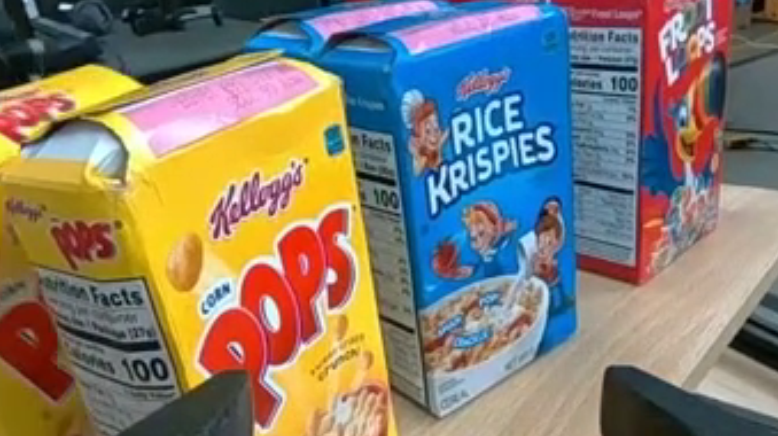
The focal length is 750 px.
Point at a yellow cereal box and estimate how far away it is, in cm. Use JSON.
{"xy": [184, 207], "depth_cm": 16.4}
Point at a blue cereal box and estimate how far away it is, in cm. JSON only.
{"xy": [455, 76], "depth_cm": 24.0}
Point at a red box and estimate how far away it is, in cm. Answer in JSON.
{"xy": [650, 12], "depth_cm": 29.8}
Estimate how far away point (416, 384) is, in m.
0.279
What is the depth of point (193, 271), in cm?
16.8
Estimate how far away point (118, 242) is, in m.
0.153
